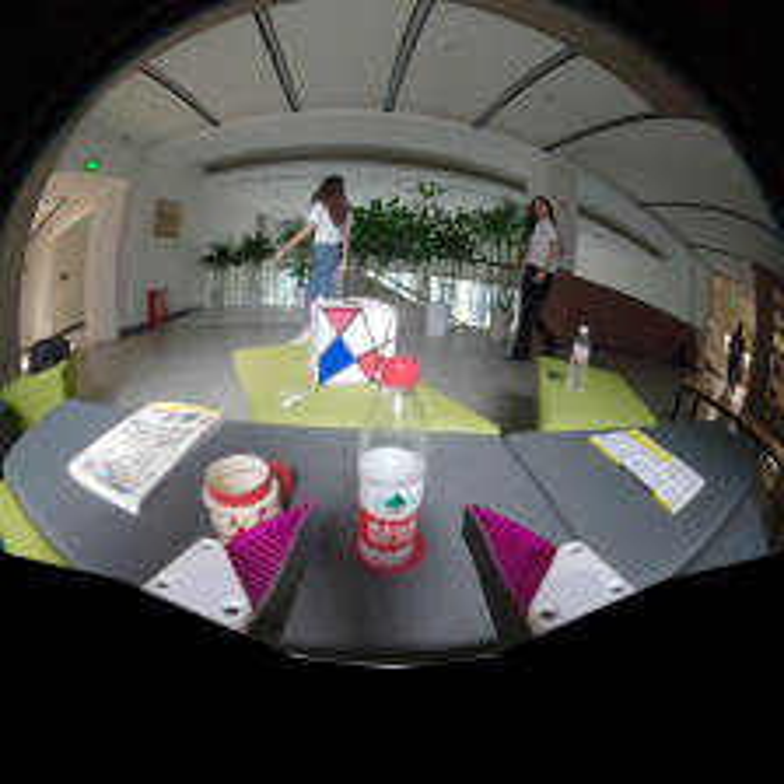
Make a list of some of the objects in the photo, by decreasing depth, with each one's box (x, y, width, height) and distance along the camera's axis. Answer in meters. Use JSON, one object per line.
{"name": "green potted plant", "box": [280, 217, 35, 91], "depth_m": 5.212}
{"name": "green potted plant", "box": [238, 231, 35, 77], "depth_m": 4.921}
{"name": "green potted plant", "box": [200, 238, 38, 70], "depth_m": 4.896}
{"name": "red fire extinguisher box", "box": [147, 290, 21, 36], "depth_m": 3.535}
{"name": "framed wall picture", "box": [154, 200, 28, 38], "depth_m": 3.370}
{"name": "green potted plant", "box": [480, 200, 45, 140], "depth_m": 3.304}
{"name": "plastic water bottle", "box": [567, 326, 25, 66], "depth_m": 0.933}
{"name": "green chair", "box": [536, 357, 122, 73], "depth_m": 0.894}
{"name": "green chair", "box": [234, 343, 266, 95], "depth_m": 0.796}
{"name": "colorful geometric box", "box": [312, 298, 87, 87], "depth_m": 0.773}
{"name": "red and beige mug", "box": [203, 455, 87, 87], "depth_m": 0.303}
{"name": "plastic water bottle", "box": [354, 357, 73, 217], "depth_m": 0.242}

